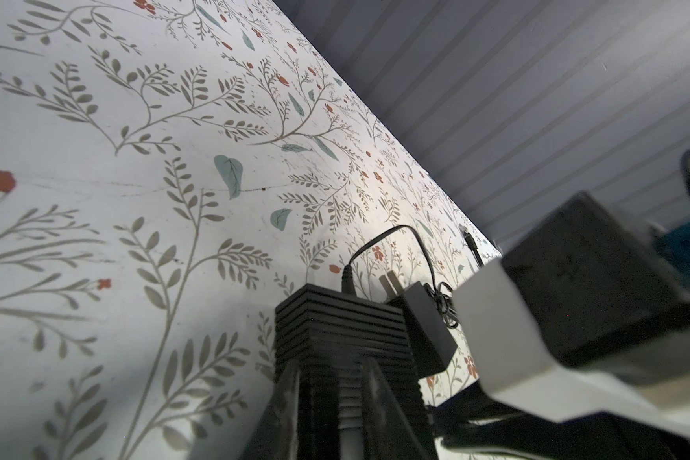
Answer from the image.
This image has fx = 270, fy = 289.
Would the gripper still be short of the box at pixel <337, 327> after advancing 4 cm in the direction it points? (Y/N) N
